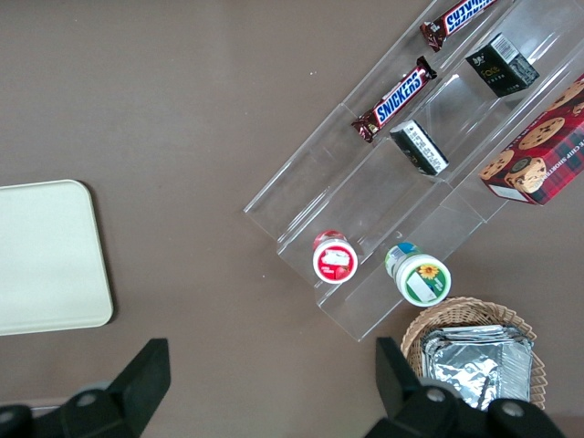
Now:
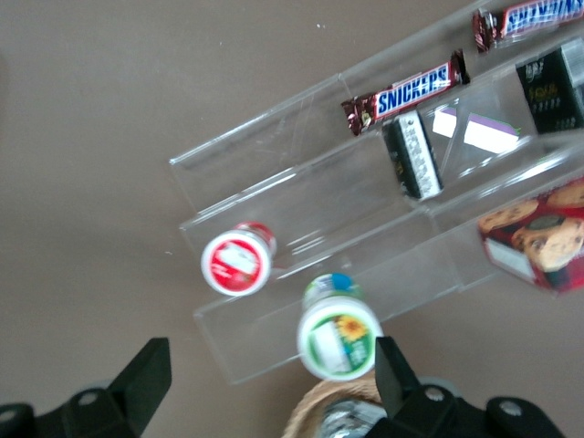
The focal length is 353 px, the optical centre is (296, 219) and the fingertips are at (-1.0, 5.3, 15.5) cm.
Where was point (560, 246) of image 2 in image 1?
[533, 178]
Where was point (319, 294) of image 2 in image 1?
[398, 260]
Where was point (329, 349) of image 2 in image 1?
[420, 289]
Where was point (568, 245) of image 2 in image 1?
[537, 176]
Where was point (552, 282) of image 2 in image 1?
[537, 200]
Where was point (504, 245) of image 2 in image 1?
[501, 187]
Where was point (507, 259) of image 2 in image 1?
[507, 193]
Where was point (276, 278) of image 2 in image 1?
[360, 263]
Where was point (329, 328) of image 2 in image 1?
[415, 276]
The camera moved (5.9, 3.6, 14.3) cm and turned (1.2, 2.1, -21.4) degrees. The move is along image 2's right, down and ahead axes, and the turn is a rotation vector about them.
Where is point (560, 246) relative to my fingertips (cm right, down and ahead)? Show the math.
In image 1: (533, 178)
Lens distortion: small
Without the rotation = (533, 178) rotated by (-1.2, -2.1, 21.4) degrees = (512, 271)
Disparity in x = 512 - 560 = -48 px
Pixels from centre = 512 - 296 = 216 px
Depth = (focal length * move right - pixels from centre * move ahead) / disparity = (353 * 5.9 - 216 * 14.3) / (-48) = (2082.7 - 3088.8) / (-48) = -1006.1 / (-48) = 21.0 cm
Right of the camera: about 16.0 cm
Down from the camera: about 1.7 cm
From the fingertips = (right, down, depth) - fingertips = (16.0, 1.7, 21.0) - (-1.0, 5.3, 15.5) = (17.0, -3.6, 5.5) cm
Is that point where the fingertips would close? no
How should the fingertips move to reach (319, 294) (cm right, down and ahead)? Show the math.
In image 1: (398, 260)
Lens distortion: small
Without the rotation = (398, 260) rotated by (-1.2, -2.1, 21.4) degrees = (362, 299)
Disparity in x = 362 - 319 = 43 px
Pixels from centre = 362 - 296 = 66 px
Depth = (focal length * move right - pixels from centre * move ahead) / disparity = (353 * 5.9 - 66 * 14.3) / 43 = (2082.7 - 943.8) / 43 = 1138.9 / 43 = 26.5 cm
Right of the camera = (x - centre x) * depth / focal length = (319 - 296) * 26.5 / 353 = 1.7 cm
Down from the camera = (y - centre y) * depth / focal length = (294 - 219) * 26.5 / 353 = 5.6 cm
From the fingertips = (right, down, depth) - fingertips = (1.7, 5.6, 26.5) - (-1.0, 5.3, 15.5) = (2.7, 0.3, 11.0) cm
Is that point where the fingertips would close? no
